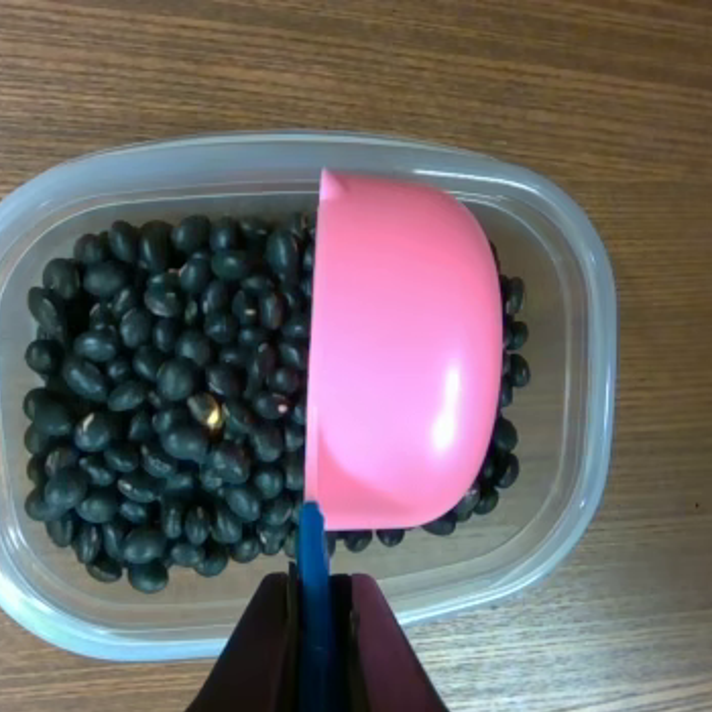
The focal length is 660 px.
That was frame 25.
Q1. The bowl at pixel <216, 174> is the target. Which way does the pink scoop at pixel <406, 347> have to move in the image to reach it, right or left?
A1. left

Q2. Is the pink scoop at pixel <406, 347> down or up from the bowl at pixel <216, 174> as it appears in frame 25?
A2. down

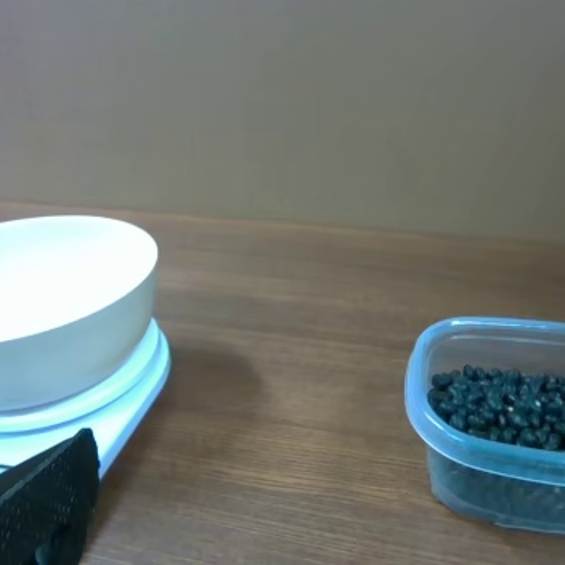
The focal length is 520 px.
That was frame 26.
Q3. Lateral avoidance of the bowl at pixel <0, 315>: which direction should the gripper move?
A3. right

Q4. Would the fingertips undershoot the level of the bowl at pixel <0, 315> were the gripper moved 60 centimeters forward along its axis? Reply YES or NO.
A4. NO

